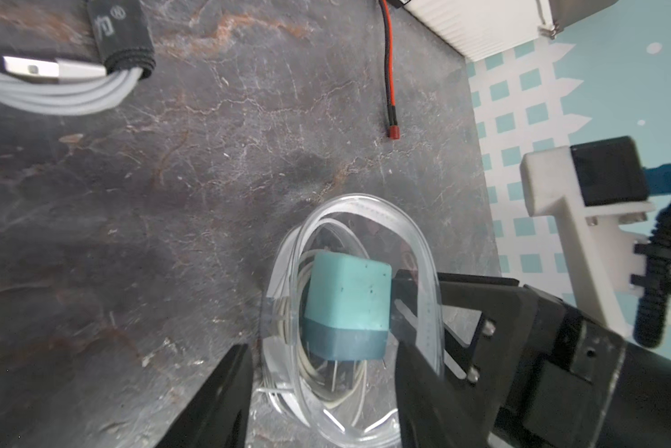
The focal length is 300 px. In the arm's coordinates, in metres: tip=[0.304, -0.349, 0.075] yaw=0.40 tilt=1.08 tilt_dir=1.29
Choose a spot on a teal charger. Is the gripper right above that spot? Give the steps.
Teal charger: pixel (345, 297)
Where the gripper would land: (214, 340)
Error right in the image ≈ 0.045 m
Error up in the image ≈ 0.016 m
Image right, in the arm's axes = (cos(yaw), sin(yaw)) = (cos(0.40), sin(0.40)) = (0.921, 0.389)
Image up, in the arm's axes = (-sin(yaw), cos(yaw)) = (-0.389, 0.921)
Move = error right × image right + error up × image up = 0.045 × (0.921, 0.389) + 0.016 × (-0.389, 0.921) = (0.035, 0.032) m
New position = tip + move = (0.304, -0.349) + (0.035, 0.032) = (0.339, -0.317) m
Length of the move = √(0.035² + 0.032²) = 0.047 m
Lined up (within 0.02 m)? 0.047 ≥ 0.02, so no
